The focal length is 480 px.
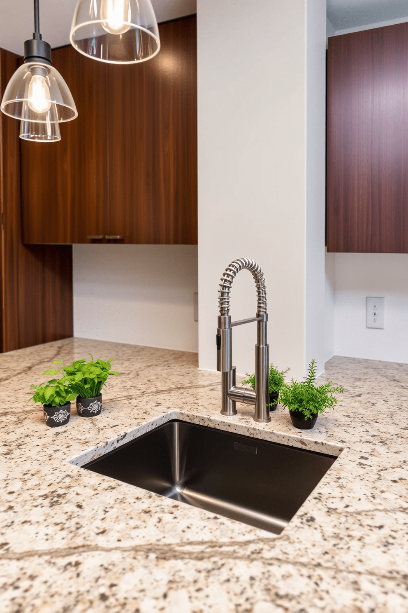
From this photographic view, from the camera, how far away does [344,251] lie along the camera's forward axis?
1.66 metres

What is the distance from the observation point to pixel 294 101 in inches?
58.4

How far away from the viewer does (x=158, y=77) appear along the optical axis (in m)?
1.84

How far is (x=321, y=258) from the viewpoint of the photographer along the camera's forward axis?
66.2 inches

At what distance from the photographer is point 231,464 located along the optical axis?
4.15 feet

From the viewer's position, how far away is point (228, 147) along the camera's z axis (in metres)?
1.62

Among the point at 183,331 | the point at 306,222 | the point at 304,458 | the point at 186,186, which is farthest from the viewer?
the point at 183,331

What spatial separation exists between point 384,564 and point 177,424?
72 centimetres

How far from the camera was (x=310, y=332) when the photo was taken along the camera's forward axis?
1.59 m

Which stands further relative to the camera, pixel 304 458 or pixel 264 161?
pixel 264 161

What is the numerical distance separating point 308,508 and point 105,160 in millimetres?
1610

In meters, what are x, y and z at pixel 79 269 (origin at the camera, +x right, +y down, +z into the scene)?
(-0.65, -0.20, 2.54)

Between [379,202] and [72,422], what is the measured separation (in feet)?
3.82

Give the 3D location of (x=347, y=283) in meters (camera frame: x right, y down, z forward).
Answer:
(0.57, -0.09, 1.92)

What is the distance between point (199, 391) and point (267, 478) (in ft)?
1.31

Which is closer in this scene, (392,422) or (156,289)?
(392,422)

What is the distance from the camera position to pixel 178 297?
224 cm

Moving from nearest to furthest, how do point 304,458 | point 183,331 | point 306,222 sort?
1. point 304,458
2. point 306,222
3. point 183,331

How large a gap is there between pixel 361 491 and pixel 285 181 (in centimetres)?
96

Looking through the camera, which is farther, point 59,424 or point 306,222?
point 306,222

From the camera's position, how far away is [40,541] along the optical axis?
0.76m

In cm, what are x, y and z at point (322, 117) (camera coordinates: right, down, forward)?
(40, -64, 163)

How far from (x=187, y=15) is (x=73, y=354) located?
1429 mm
